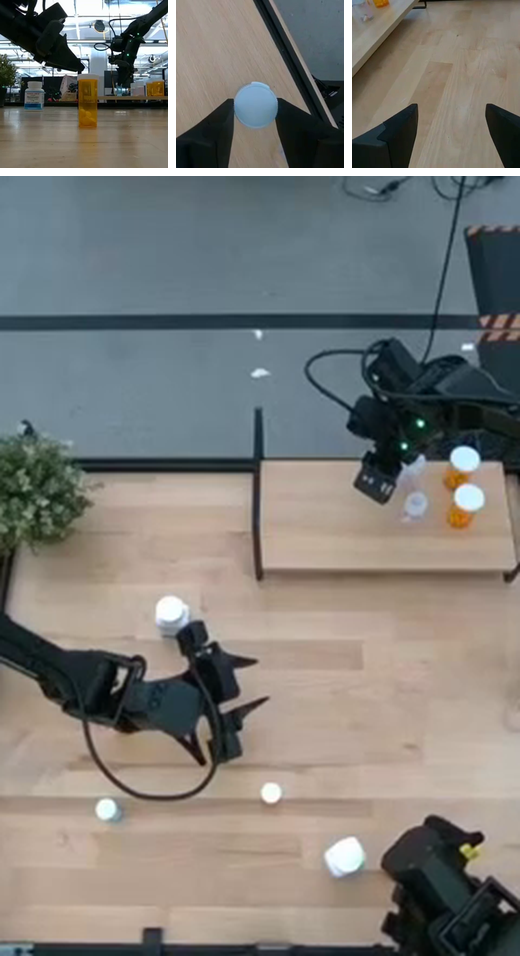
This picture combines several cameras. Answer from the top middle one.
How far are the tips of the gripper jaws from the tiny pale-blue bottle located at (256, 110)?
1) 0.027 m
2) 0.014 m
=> 2
